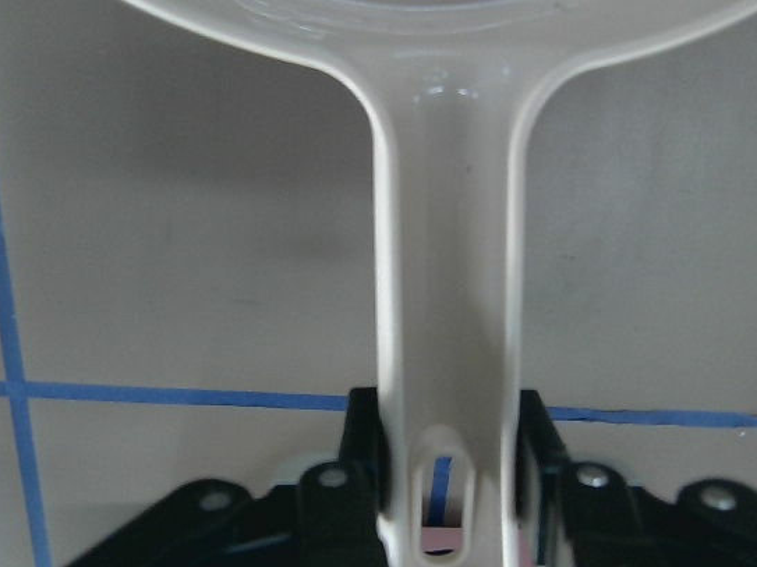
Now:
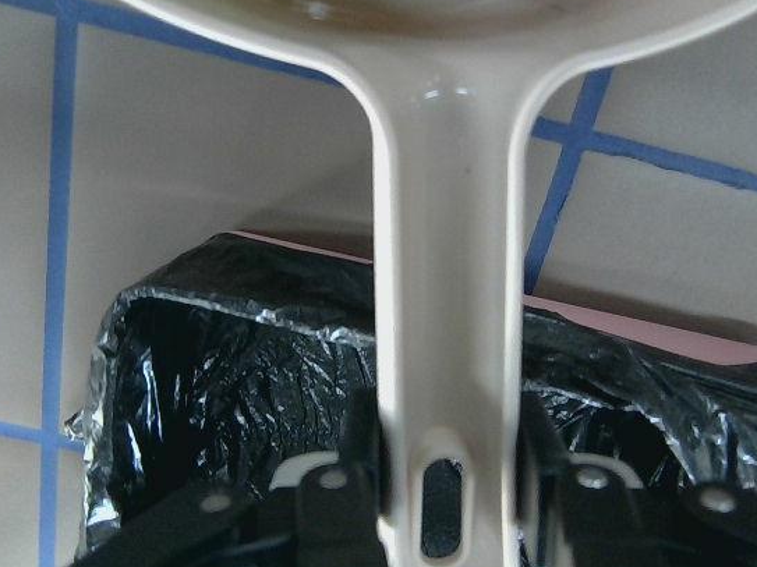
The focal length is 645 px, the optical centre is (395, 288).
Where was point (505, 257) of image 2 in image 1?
moved
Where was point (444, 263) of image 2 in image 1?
moved
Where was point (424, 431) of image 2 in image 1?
moved
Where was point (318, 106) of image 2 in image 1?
[217, 450]
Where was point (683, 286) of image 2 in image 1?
hidden
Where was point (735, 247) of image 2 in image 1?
hidden
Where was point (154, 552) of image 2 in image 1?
on the gripper
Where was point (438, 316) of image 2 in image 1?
moved
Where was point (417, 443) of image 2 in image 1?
moved
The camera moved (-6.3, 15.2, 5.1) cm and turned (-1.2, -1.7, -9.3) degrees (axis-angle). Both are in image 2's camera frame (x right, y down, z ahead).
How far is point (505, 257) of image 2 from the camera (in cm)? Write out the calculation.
Same point in image 1: it moved, so can't triangulate
Estimated depth: about 13.1 cm
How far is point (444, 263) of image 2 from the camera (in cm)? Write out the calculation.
Same point in image 1: it moved, so can't triangulate
Estimated depth: about 13.3 cm
